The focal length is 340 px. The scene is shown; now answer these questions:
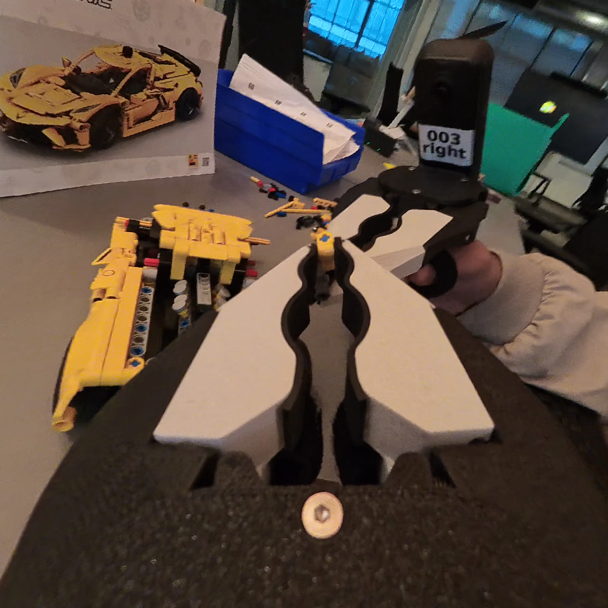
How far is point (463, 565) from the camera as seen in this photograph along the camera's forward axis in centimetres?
4.7

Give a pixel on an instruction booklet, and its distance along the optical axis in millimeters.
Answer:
[75, 78], 301 millimeters

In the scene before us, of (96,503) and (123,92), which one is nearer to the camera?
(96,503)

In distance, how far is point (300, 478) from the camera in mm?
206

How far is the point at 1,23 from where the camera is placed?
24.4 cm

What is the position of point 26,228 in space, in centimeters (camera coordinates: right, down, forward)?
(-22.1, -6.3, 29.2)

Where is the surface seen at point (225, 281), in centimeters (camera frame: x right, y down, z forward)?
(-5.3, -1.7, 24.5)

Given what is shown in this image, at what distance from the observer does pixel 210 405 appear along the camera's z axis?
7.3cm

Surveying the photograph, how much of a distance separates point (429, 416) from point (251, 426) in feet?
0.113

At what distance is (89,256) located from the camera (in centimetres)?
28.9

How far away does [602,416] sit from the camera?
293 millimetres

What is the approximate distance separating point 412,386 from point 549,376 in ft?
1.004

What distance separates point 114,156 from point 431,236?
35.1 centimetres

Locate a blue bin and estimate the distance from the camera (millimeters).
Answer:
(275,140), 511 millimeters

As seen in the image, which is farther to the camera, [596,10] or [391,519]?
[596,10]

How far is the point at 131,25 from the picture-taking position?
1.033 feet

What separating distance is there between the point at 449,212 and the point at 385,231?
4.4cm

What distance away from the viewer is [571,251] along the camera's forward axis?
1.171m
